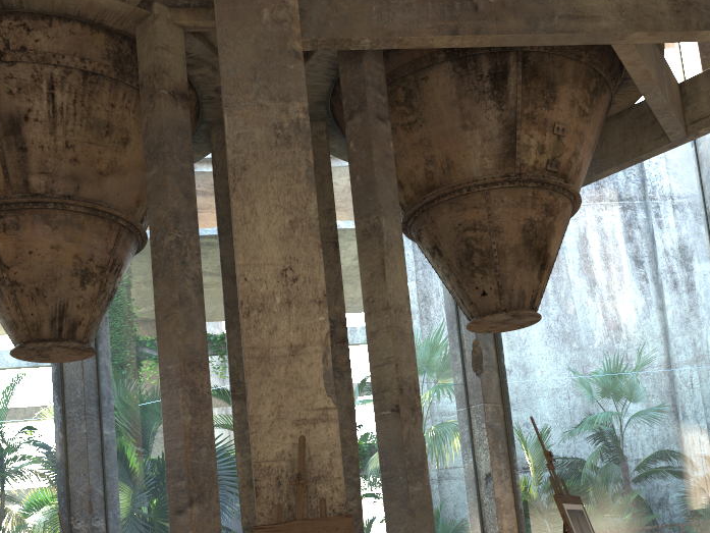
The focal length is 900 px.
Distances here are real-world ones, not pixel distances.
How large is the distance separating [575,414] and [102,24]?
46.6 metres

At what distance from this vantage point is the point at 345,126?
28.8ft

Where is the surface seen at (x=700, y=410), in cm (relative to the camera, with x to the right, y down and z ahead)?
(2031, 829, 5132)

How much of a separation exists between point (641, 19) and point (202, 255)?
4054 centimetres

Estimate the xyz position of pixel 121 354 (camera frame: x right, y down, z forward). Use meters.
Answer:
(-11.31, 4.26, 43.87)

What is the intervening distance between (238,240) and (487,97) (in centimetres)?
366

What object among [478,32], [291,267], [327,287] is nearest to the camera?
[291,267]

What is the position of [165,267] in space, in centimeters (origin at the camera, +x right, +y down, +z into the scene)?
(-166, 2, 804)

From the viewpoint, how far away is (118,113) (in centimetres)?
909

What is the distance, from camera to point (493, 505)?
37.8 ft

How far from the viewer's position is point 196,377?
25.4ft

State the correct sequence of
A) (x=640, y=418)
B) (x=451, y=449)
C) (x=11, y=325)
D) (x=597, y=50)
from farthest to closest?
(x=640, y=418)
(x=451, y=449)
(x=597, y=50)
(x=11, y=325)

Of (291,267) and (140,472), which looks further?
(140,472)

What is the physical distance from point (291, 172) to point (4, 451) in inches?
1459

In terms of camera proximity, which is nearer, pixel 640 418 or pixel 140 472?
pixel 140 472

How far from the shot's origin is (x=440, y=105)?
30.5 feet

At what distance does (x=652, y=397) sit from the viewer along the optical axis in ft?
171

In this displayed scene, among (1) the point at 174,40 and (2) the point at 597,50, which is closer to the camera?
(1) the point at 174,40

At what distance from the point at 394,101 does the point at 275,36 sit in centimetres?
259

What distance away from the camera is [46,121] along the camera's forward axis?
873 cm

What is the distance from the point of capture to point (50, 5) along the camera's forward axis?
8546 mm

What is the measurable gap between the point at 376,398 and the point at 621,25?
4.03 m

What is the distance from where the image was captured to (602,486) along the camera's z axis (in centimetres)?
4655
